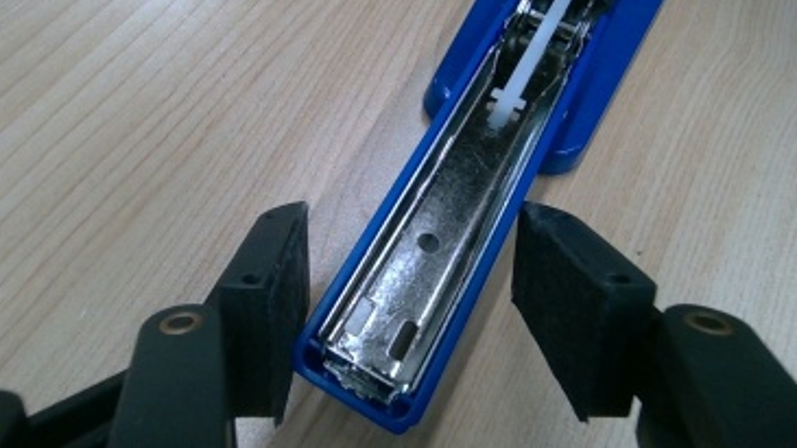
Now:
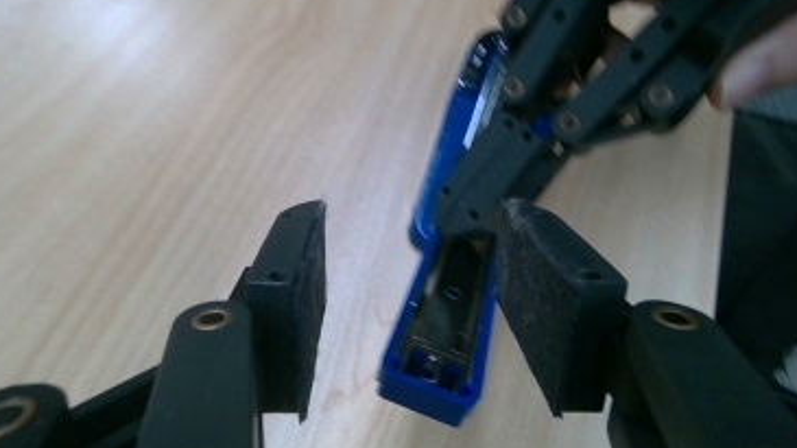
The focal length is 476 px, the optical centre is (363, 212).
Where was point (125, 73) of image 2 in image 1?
out of view
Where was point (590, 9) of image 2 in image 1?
out of view
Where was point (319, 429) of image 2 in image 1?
hidden
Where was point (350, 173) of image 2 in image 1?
[354, 20]
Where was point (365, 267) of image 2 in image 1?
[353, 141]
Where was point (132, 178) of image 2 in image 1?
out of view
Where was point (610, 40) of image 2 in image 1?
out of view
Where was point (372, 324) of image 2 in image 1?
[349, 219]
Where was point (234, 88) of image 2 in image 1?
out of view
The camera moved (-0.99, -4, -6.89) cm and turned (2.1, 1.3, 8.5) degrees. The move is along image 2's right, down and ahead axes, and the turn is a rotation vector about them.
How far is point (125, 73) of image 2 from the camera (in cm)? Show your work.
Match in image 1: out of view, so can't triangulate
Depth by eye ~ 27.0 cm
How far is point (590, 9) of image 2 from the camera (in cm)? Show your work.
Match in image 1: out of view, so can't triangulate
Depth by eye ~ 13.6 cm
